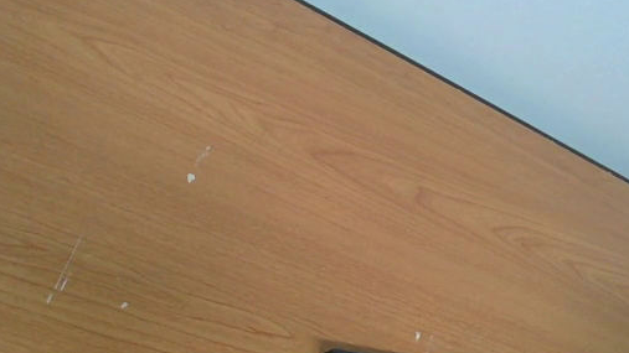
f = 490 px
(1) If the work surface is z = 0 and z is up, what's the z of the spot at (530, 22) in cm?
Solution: 9.2 cm
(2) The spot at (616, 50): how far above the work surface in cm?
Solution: 11.5 cm
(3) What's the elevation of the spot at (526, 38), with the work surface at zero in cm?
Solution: 7.6 cm
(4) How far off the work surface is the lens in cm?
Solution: 28.6 cm
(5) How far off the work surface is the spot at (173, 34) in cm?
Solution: 0.0 cm
